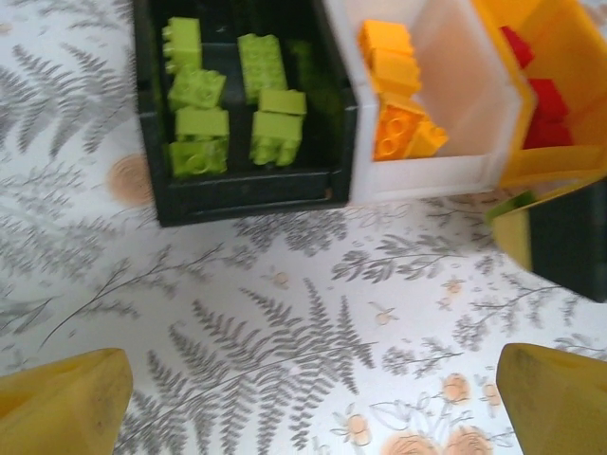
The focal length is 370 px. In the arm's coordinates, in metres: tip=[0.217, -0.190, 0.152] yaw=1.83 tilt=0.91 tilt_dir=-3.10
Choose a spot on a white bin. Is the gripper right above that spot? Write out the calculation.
White bin: pixel (470, 99)
Where the gripper would land: (252, 382)
Error right in the image: about 0.149 m
Error up in the image: about 0.195 m
Image right, in the arm's axes = (cos(yaw), sin(yaw)) = (cos(1.83), sin(1.83)) = (-0.256, 0.967)
Image up, in the arm's axes = (-sin(yaw), cos(yaw)) = (-0.967, -0.256)
Move = error right * image right + error up * image up = 0.149 * (-0.256, 0.967) + 0.195 * (-0.967, -0.256) = (-0.227, 0.094) m
Goal = tip + move = (0.217, -0.190) + (-0.227, 0.094) = (-0.010, -0.096) m
Distance to move = sqrt((-0.227)^2 + 0.094^2) = 0.246 m
Lined up (within 0.02 m)? 0.246 >= 0.02, so no
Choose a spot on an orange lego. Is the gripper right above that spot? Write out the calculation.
Orange lego: pixel (377, 35)
Where the gripper would land: (252, 382)
Error right in the image: about 0.087 m
Error up in the image: about 0.266 m
Image right, in the arm's axes = (cos(yaw), sin(yaw)) = (cos(1.83), sin(1.83)) = (-0.256, 0.967)
Image up, in the arm's axes = (-sin(yaw), cos(yaw)) = (-0.967, -0.256)
Move = error right * image right + error up * image up = 0.087 * (-0.256, 0.967) + 0.266 * (-0.967, -0.256) = (-0.279, 0.016) m
Goal = tip + move = (0.217, -0.190) + (-0.279, 0.016) = (-0.062, -0.174) m
Distance to move = sqrt((-0.279)^2 + 0.016^2) = 0.279 m
Lined up (within 0.02 m)? 0.279 >= 0.02, so no
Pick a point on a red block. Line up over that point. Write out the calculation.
Red block: pixel (522, 49)
Where the gripper would land: (252, 382)
Error right in the image: about 0.234 m
Error up in the image: about 0.286 m
Image right, in the arm's axes = (cos(yaw), sin(yaw)) = (cos(1.83), sin(1.83)) = (-0.256, 0.967)
Image up, in the arm's axes = (-sin(yaw), cos(yaw)) = (-0.967, -0.256)
Move = error right * image right + error up * image up = 0.234 * (-0.256, 0.967) + 0.286 * (-0.967, -0.256) = (-0.336, 0.153) m
Goal = tip + move = (0.217, -0.190) + (-0.336, 0.153) = (-0.119, -0.037) m
Distance to move = sqrt((-0.336)^2 + 0.153^2) = 0.369 m
Lined up before moving (within 0.02 m)? 0.369 >= 0.02, so no
